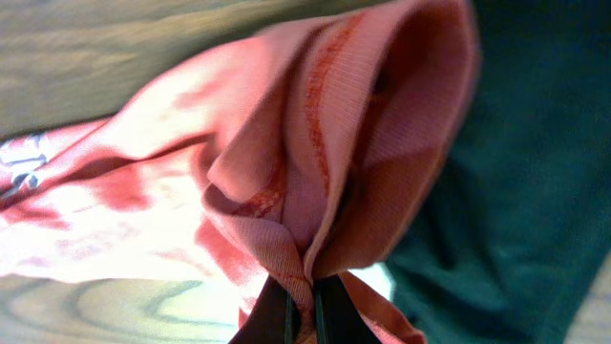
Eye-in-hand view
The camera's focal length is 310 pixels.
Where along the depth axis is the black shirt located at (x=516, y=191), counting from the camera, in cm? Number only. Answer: 19.6
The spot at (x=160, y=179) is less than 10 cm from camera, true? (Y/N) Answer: N
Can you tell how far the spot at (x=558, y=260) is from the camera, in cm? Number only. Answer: 20.4
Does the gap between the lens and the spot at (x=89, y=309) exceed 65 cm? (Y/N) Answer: N
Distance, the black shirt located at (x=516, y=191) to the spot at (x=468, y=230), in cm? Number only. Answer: 3.9
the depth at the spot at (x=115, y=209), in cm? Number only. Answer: 24.6
